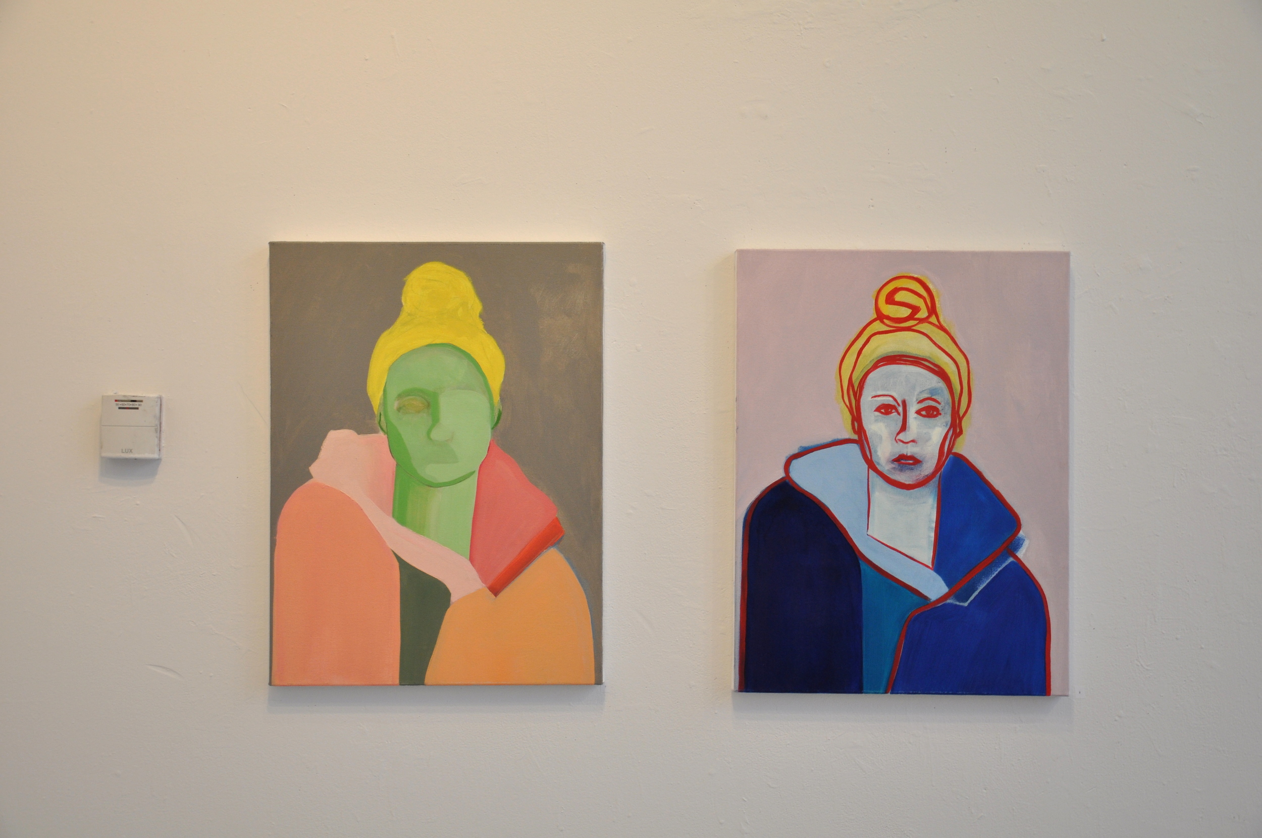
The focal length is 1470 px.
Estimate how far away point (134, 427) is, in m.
2.024
